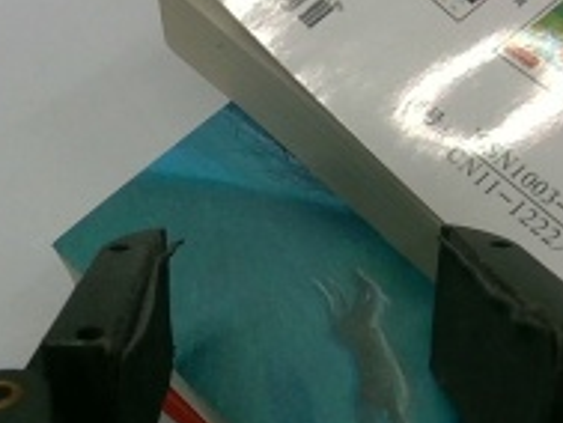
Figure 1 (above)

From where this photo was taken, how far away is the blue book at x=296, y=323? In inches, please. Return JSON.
{"result_in": 4.5}
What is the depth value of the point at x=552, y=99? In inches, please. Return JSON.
{"result_in": 3.8}
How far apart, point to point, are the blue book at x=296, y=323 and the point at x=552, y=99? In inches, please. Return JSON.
{"result_in": 2.1}
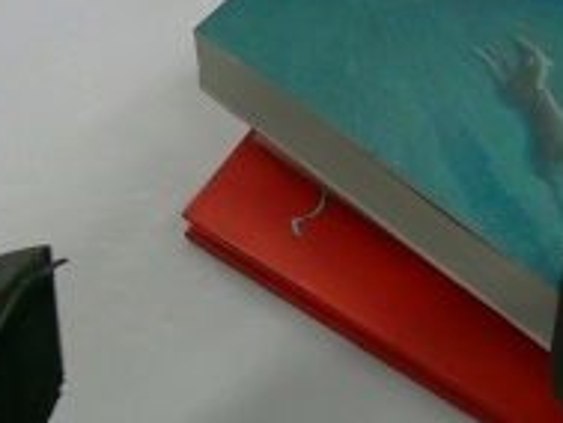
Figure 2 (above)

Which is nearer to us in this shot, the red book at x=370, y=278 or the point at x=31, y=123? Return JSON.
{"result": "red book at x=370, y=278"}
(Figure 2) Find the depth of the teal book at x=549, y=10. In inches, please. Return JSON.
{"result_in": 5.4}
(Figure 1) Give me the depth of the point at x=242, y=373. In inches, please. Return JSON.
{"result_in": 4.3}
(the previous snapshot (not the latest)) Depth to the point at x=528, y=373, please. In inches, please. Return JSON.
{"result_in": 2.8}
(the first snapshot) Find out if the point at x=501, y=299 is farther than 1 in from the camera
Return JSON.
{"result": true}
